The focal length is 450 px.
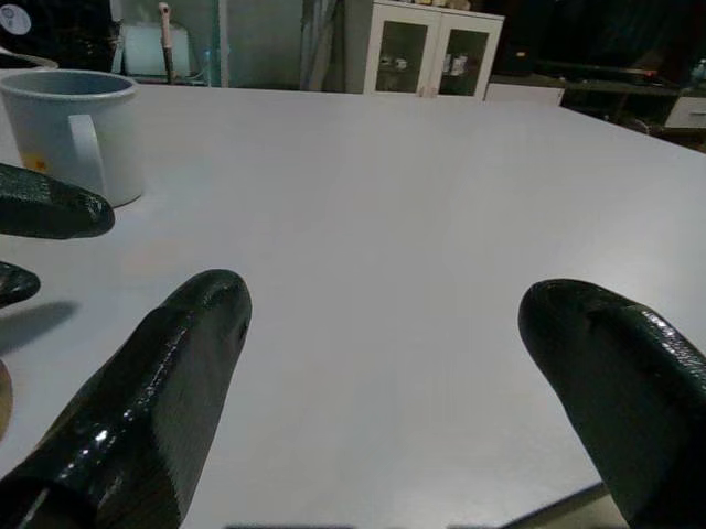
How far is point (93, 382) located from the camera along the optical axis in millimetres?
61

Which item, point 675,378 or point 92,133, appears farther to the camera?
point 92,133

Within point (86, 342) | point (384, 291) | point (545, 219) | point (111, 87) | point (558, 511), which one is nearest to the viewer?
point (558, 511)

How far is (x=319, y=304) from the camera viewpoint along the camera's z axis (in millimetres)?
245

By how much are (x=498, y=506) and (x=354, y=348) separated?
91 mm

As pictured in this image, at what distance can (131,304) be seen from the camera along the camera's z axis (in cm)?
22.6

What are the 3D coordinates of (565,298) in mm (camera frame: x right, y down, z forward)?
(41, 7, 88)

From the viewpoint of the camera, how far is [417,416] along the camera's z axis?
18.7 cm

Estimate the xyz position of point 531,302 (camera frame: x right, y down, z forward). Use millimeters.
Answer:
(39, 9, 99)

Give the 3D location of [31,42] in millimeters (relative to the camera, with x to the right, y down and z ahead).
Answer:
(-622, -417, 833)

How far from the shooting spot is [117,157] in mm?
294

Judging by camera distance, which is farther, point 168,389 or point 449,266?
point 449,266

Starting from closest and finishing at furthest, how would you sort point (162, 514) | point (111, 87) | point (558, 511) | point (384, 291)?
point (162, 514)
point (558, 511)
point (384, 291)
point (111, 87)

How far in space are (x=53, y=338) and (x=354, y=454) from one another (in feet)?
0.479

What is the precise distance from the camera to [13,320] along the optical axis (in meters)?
0.206

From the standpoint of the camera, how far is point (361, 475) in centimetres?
16.1

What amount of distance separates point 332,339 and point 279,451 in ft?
0.221

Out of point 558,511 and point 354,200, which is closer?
point 558,511

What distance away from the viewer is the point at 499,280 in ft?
0.959

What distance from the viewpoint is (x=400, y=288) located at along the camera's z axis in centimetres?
27.1

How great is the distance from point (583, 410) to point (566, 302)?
0.068 ft

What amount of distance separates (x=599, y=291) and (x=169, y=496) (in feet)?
0.272

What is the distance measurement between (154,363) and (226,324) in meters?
0.024
